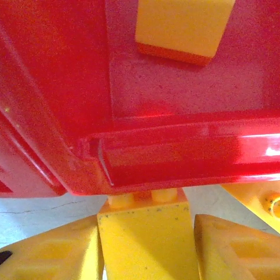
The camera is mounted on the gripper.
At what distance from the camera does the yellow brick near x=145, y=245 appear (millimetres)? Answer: Depth: 76 millimetres.
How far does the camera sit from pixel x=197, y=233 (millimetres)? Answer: About 87 millimetres.
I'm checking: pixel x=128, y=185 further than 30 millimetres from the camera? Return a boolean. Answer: true
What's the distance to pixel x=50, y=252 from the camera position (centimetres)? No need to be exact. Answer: 7 centimetres, roughly.
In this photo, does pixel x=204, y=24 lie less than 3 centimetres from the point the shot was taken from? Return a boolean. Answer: false
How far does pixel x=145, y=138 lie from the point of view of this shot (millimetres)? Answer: 61 millimetres or so.
